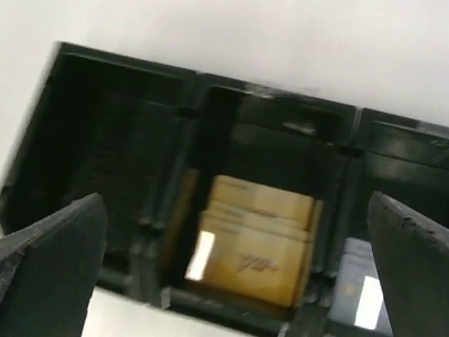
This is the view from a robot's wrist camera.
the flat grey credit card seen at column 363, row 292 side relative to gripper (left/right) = right
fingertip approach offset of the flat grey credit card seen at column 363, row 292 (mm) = 55
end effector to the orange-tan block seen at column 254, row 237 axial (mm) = 98
